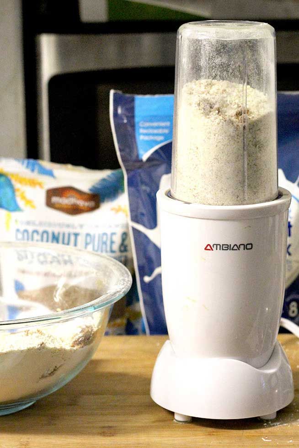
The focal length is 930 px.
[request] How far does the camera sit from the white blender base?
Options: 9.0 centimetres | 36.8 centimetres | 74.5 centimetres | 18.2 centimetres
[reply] 74.5 centimetres
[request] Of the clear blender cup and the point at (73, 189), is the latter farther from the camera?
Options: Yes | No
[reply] Yes
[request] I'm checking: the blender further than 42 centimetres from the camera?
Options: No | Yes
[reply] Yes
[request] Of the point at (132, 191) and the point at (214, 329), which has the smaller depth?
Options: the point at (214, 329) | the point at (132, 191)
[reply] the point at (214, 329)
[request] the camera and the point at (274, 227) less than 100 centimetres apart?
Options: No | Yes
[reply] Yes
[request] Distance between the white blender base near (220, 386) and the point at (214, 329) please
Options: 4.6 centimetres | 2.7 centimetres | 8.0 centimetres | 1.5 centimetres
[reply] 4.6 centimetres
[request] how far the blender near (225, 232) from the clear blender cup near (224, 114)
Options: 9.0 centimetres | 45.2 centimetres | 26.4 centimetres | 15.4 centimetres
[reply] 9.0 centimetres
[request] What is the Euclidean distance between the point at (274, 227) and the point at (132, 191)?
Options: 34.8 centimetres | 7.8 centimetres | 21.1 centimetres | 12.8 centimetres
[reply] 34.8 centimetres
